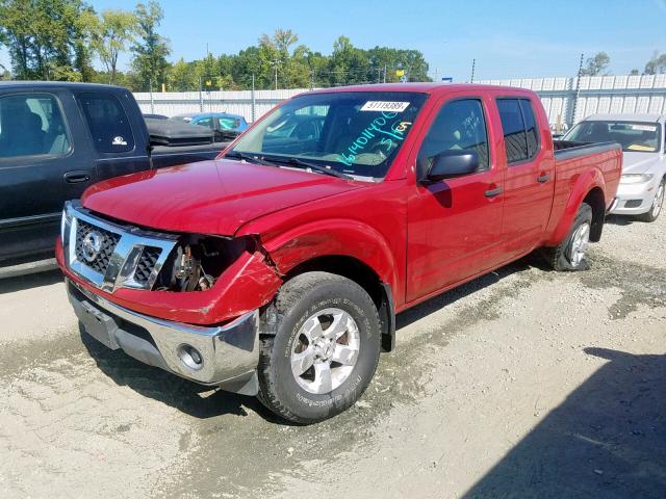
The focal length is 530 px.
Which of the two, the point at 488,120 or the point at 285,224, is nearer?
the point at 285,224

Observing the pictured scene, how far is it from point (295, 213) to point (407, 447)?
142 centimetres

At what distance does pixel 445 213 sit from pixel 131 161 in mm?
3237

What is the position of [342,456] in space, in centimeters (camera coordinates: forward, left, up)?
(281, -5, -111)

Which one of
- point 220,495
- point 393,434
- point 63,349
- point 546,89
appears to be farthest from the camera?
point 546,89

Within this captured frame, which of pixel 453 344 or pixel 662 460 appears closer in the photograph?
pixel 662 460

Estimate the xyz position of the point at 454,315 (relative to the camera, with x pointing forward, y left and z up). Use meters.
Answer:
(4.71, -1.08, -0.59)

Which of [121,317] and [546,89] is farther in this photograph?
[546,89]

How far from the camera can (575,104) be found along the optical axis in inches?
704

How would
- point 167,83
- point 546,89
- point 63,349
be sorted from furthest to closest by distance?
point 167,83
point 546,89
point 63,349

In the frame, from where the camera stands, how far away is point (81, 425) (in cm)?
300

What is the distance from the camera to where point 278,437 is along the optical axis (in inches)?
117

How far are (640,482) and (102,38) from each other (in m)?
49.0

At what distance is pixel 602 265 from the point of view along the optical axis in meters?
6.29

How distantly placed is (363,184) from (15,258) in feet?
11.0

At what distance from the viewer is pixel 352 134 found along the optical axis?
3.70 m

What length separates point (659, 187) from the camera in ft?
28.7

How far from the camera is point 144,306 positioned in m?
2.55

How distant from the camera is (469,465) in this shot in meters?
2.76

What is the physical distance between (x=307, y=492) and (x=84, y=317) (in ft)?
5.27

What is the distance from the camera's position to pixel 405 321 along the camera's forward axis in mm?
4543

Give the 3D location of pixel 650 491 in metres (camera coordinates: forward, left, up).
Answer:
(2.58, -1.56, -1.18)

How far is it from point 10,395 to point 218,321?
1.77 m
